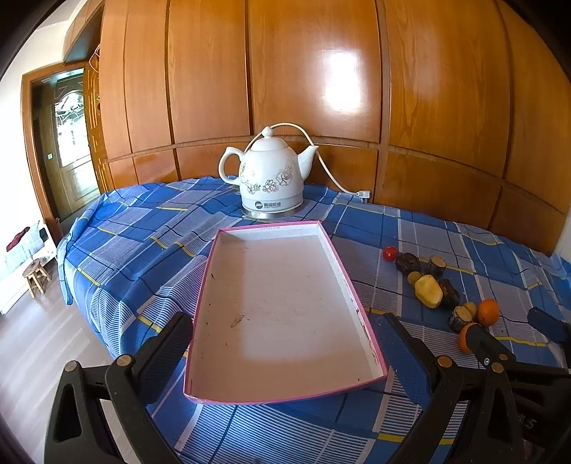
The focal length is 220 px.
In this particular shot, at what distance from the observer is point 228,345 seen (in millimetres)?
223

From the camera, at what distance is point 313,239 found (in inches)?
15.36

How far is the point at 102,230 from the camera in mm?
499

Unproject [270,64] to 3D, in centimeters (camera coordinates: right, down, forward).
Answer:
(-3.8, -51.5, 45.0)

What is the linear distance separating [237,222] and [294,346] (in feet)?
1.026

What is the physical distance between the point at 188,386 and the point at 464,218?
702mm

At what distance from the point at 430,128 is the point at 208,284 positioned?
23.30 inches

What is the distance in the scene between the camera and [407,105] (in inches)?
15.19

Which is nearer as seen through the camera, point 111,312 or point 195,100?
point 111,312

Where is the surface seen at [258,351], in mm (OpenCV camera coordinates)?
(-27, 110, 217)

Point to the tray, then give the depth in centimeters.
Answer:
[342, 271], 28.0 centimeters

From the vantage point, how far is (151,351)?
69 mm

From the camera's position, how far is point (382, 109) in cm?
42.3

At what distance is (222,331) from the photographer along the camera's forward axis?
0.239 meters

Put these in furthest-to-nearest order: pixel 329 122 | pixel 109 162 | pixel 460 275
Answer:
pixel 109 162, pixel 329 122, pixel 460 275

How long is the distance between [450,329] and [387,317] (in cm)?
22.3

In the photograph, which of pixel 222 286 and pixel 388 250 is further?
pixel 388 250

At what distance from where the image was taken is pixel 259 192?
44.9 centimetres
